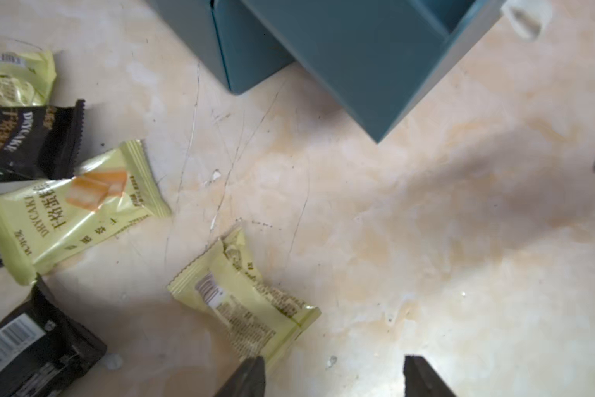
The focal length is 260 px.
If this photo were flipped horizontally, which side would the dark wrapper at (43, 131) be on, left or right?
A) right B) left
A
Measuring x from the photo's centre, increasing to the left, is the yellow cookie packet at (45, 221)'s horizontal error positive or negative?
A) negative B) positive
B
